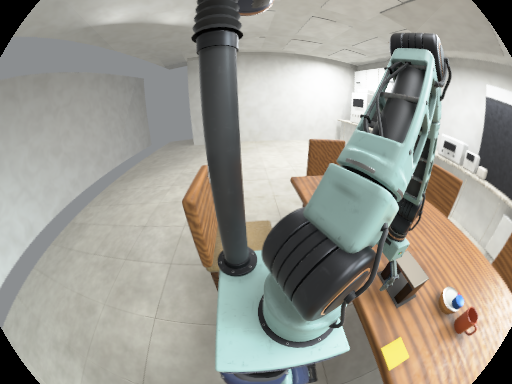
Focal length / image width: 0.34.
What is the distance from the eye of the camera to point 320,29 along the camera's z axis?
243.0 centimetres

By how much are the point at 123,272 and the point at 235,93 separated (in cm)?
196.8

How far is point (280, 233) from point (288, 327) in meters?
0.130

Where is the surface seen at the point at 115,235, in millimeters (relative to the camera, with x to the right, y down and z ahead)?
(-1889, 585, 1757)

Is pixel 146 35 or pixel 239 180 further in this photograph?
pixel 146 35

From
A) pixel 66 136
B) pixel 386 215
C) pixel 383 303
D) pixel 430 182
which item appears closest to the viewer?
pixel 386 215

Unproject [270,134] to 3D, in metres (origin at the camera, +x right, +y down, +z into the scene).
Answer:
(0.513, -2.036, 5.927)

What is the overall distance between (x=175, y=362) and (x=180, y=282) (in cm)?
72.6

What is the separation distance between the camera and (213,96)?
19.0 centimetres

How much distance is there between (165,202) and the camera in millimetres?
2493

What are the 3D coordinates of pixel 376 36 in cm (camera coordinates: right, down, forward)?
(261.4, -337.3, 201.6)

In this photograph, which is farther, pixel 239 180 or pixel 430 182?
pixel 430 182

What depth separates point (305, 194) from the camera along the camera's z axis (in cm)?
109.1

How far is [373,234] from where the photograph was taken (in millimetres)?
131

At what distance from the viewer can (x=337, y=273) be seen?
0.123 metres

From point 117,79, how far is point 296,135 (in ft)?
22.871

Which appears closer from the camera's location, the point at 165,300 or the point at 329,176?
the point at 329,176

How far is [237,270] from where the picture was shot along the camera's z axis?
1.107 ft

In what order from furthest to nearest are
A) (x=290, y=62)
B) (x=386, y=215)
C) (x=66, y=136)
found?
(x=290, y=62) > (x=66, y=136) > (x=386, y=215)

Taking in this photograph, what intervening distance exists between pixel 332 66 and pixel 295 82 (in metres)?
1.661

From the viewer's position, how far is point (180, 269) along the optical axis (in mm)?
1426

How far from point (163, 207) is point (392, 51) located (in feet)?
9.115

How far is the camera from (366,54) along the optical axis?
3271 mm
